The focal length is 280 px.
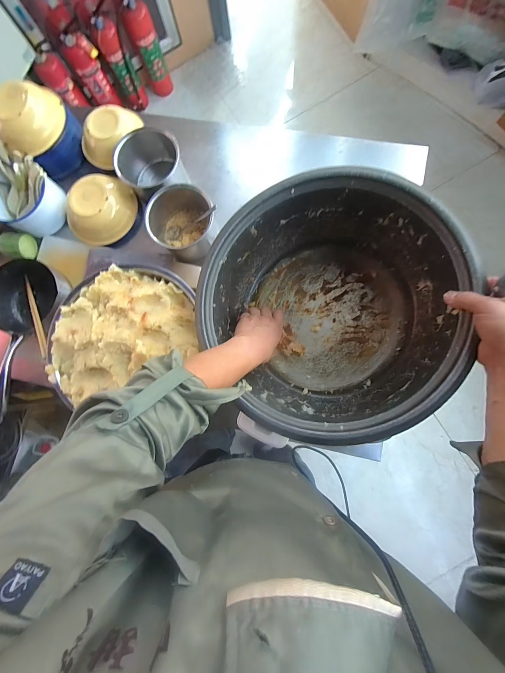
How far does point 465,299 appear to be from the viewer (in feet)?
1.215

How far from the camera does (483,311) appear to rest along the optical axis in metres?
0.352

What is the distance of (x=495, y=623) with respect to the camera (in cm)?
25.7

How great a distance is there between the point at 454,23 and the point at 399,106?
351 mm

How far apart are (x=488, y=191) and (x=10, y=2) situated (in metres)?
2.470

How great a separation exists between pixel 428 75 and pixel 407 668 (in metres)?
2.299

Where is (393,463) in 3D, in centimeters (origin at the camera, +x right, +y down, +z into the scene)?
(72.4, 65.5, 143.2)

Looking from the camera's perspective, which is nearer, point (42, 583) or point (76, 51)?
point (42, 583)

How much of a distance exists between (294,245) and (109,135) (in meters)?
0.555

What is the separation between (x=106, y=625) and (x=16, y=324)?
2.508 feet

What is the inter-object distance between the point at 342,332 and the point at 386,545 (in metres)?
1.141

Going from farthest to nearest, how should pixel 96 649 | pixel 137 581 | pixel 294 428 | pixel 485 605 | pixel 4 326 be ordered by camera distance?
pixel 4 326 > pixel 294 428 > pixel 485 605 > pixel 137 581 > pixel 96 649

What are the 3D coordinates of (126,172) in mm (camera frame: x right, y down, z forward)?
(-314, -407, 691)

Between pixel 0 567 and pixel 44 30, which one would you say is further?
pixel 44 30

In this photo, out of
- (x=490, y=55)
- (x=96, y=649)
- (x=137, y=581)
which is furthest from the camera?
(x=490, y=55)

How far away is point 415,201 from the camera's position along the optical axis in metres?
0.413

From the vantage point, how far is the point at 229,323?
22.30 inches

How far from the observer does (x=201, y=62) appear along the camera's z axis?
1.647m

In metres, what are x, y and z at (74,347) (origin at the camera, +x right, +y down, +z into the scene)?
(-0.355, 0.021, 0.554)

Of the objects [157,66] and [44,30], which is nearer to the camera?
[44,30]

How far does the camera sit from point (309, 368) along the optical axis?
57.2cm

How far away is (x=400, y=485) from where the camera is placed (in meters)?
1.399

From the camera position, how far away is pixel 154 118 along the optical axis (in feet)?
2.478
